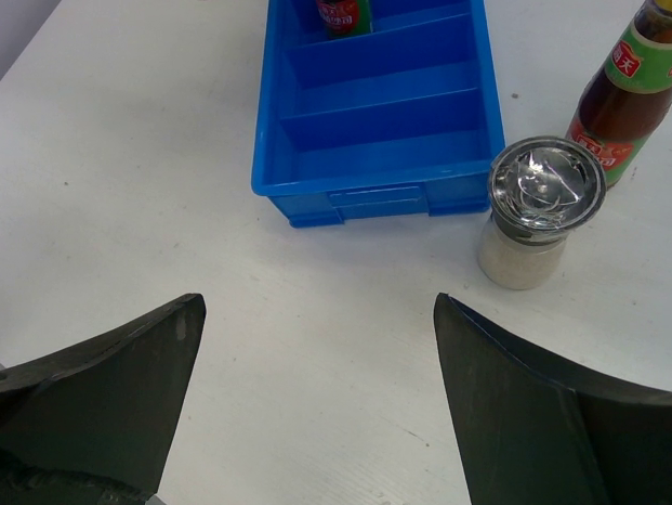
Of pixel (183, 229) and pixel (83, 468), which lies nearer to the camera?
(A) pixel (83, 468) (B) pixel (183, 229)
-> A
What depth does the camera see pixel (240, 443) at?
(A) 64.8cm (B) 36.5cm (C) 20.5cm
-> B
Report the depth value at pixel (136, 212).
(A) 48.4cm (B) 100.5cm
-> A
